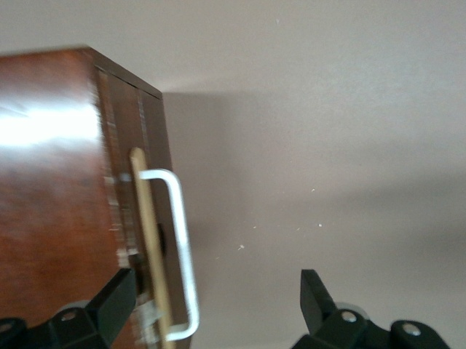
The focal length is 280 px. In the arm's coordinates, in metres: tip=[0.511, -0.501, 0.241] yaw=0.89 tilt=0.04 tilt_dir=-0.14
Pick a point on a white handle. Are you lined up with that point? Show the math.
White handle: at (182, 331)
Going straight down, the gripper lands at: (225, 200)
Offset right in the picture ≈ -0.040 m
Offset up in the picture ≈ -0.095 m
Picture right, in the arm's axes = (cos(yaw), sin(yaw)) = (cos(0.89), sin(0.89)) = (0.629, 0.777)
Picture up, in the arm's axes = (-sin(yaw), cos(yaw)) = (-0.777, 0.629)
Move = offset right × picture right + offset up × picture up = -0.040 × (0.629, 0.777) + (-0.095) × (-0.777, 0.629) = (0.049, -0.091) m
Goal = tip + move = (0.511, -0.501) + (0.049, -0.091) = (0.560, -0.592) m
Distance to move = √(0.049² + (-0.091)²) = 0.103 m
Lined up (within 0.02 m)? 0.103 ≥ 0.02, so no
